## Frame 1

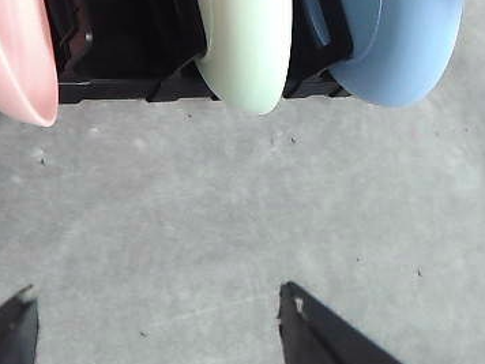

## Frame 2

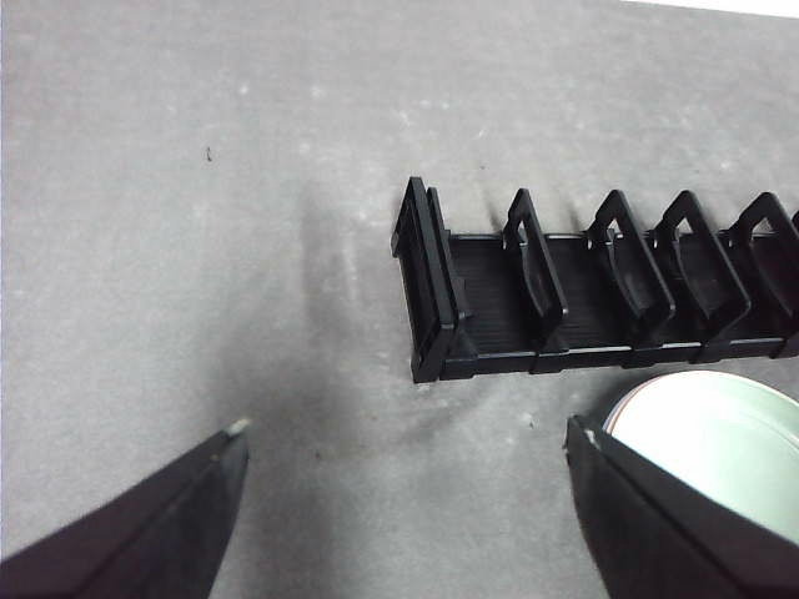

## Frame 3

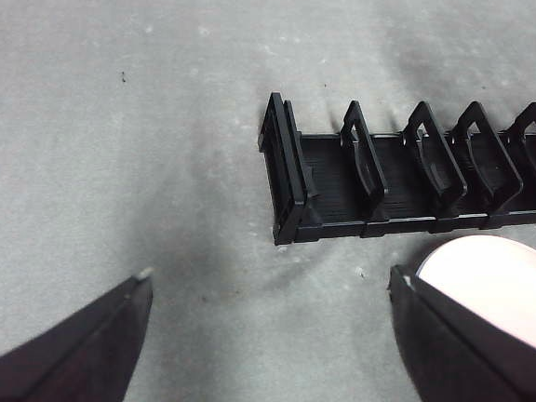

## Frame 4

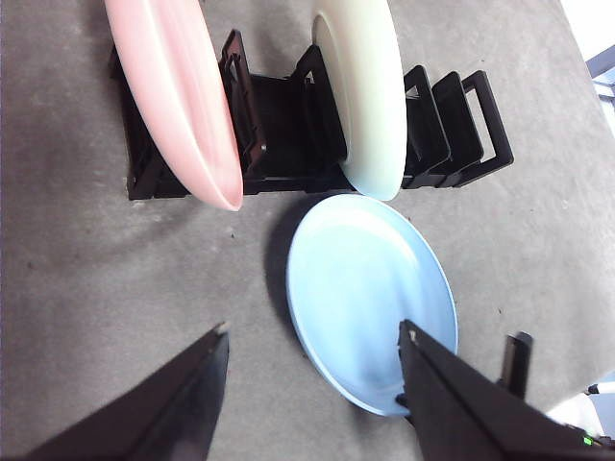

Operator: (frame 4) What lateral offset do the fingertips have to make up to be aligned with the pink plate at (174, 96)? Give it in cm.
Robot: left 6.9
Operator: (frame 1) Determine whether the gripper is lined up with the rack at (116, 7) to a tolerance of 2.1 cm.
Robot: nope
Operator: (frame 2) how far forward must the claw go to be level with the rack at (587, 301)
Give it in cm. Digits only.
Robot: 30.3
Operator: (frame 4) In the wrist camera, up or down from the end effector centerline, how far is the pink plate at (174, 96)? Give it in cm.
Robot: up 5.8
